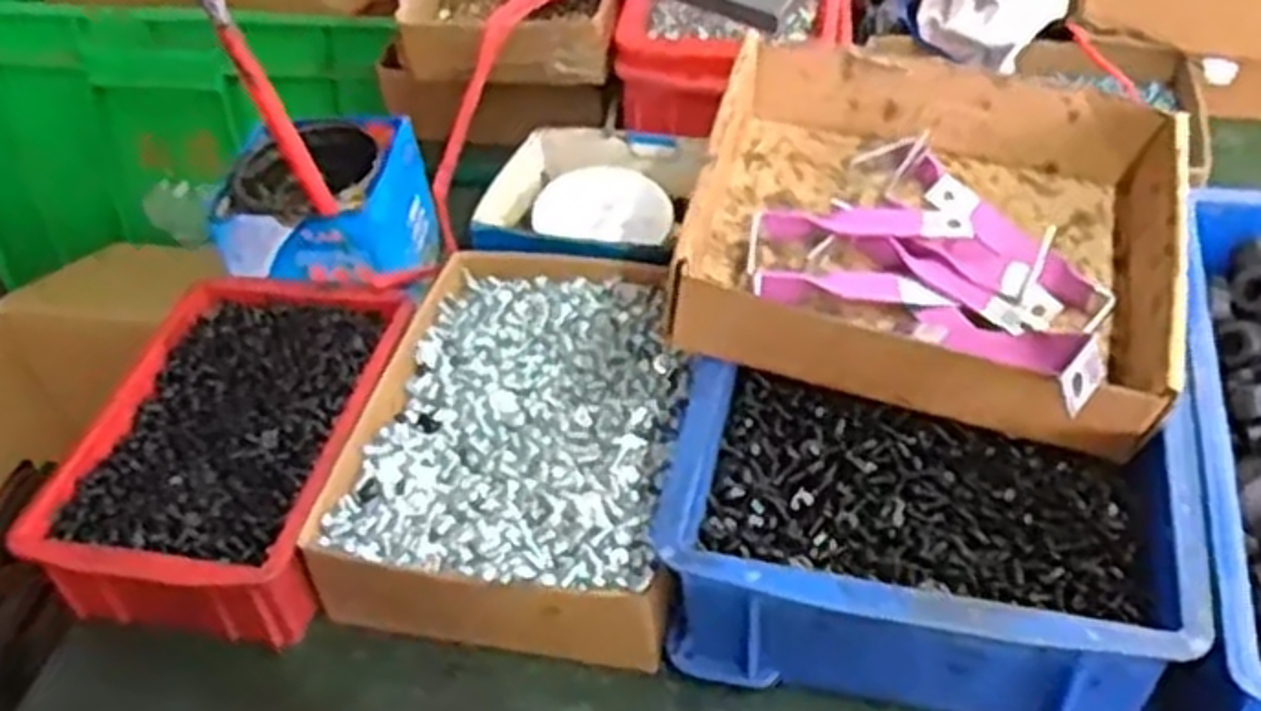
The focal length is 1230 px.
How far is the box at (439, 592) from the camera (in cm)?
61.6
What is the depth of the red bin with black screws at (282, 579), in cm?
61.6
